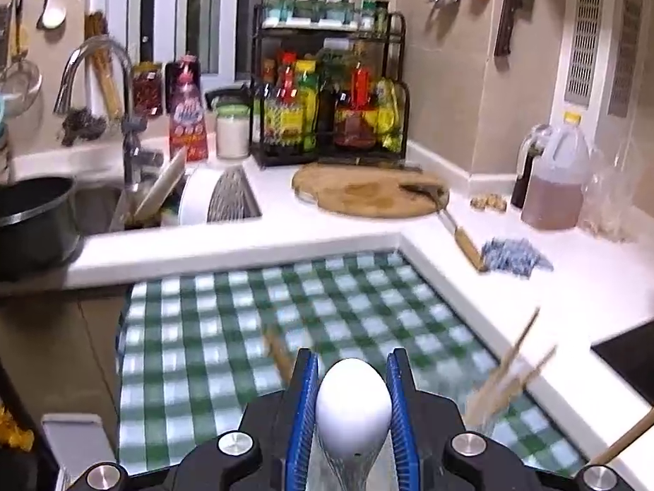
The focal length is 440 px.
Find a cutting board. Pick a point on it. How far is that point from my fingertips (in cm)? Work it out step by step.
Where the fingertips would meet: at (353, 365), depth ~ 13.1 cm
Cutting board: at (368, 192), depth ~ 90.6 cm
Forward = object depth - fingertip depth = 90.6 - 13.1 = 77.5 cm
Right of the fingertips ~ 2.9 cm
Down from the fingertips ~ -15.9 cm
Distance = sqrt(forward**2 + right**2 + down**2) = sqrt(77.5**2 + 2.9**2 + (-15.9)**2) = 79.2 cm
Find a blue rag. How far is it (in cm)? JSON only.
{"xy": [516, 256], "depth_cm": 67.6}
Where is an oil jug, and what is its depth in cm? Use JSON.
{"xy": [555, 181], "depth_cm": 79.4}
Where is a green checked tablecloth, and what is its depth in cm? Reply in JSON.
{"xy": [227, 337], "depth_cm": 57.0}
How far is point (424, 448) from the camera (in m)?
0.079
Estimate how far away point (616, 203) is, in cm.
79.1
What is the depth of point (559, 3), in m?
0.792
